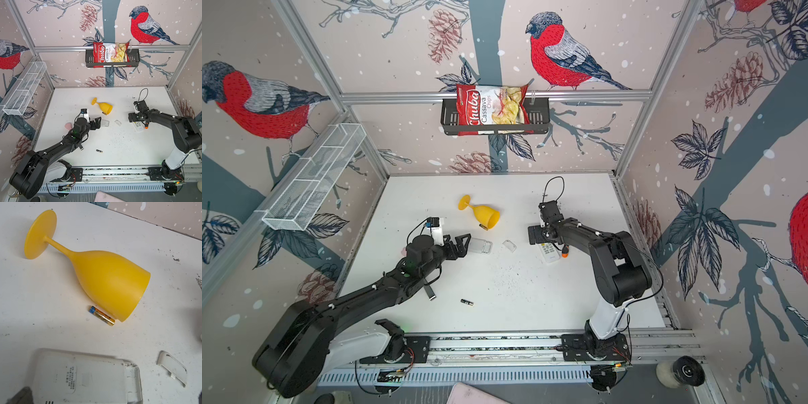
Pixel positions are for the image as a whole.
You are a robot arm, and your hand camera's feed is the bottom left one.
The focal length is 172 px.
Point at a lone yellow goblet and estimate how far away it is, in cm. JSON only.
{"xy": [105, 279], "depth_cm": 22.4}
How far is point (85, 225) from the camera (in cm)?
38.7
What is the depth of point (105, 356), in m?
0.240
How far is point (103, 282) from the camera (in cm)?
22.3
